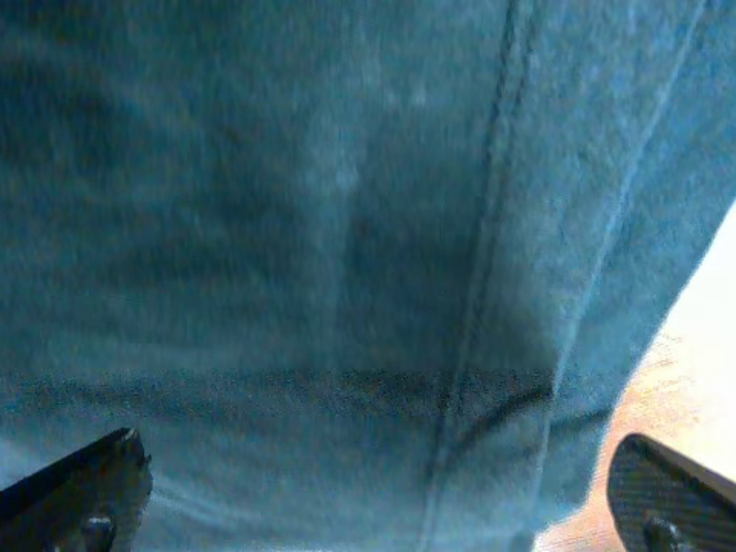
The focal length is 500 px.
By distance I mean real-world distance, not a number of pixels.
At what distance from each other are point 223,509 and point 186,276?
0.268ft

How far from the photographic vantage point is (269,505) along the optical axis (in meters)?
0.148

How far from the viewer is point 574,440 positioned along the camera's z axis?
0.123 m

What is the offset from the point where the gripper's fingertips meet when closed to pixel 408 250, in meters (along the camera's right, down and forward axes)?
(0.006, -0.040, 0.007)

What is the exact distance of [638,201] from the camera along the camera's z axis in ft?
0.295

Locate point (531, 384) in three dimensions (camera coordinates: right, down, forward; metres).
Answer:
(0.038, 0.025, 0.114)

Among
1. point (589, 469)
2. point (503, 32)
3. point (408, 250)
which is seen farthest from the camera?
point (589, 469)

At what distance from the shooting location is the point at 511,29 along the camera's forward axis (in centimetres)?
7.8

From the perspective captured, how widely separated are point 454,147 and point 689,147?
40 mm

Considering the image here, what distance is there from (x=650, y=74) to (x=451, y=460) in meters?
0.098

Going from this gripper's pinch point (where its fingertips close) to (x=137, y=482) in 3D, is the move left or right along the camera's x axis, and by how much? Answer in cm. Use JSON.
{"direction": "left", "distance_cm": 4.5}

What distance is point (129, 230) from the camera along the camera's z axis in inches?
4.23

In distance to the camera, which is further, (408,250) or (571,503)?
(571,503)

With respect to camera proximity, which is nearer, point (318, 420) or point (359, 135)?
point (359, 135)

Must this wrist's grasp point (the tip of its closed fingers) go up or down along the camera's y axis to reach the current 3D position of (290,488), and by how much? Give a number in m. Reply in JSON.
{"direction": "down", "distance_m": 0.027}

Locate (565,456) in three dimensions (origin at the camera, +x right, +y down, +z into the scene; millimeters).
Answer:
(51, 46, 126)

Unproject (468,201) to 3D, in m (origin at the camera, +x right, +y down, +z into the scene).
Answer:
(0.019, -0.014, 0.094)

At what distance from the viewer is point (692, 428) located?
11.5cm

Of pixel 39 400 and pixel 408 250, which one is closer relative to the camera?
pixel 408 250

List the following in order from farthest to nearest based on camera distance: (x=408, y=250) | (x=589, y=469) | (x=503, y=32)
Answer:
(x=589, y=469), (x=408, y=250), (x=503, y=32)

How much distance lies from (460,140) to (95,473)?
0.268 feet

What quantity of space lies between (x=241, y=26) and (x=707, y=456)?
0.139 metres

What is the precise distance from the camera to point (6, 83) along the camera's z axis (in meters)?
0.094

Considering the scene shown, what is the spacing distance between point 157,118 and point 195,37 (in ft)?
0.057

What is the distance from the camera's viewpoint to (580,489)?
0.132 meters

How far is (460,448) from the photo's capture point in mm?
127

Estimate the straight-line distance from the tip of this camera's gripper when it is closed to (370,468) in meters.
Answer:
0.044
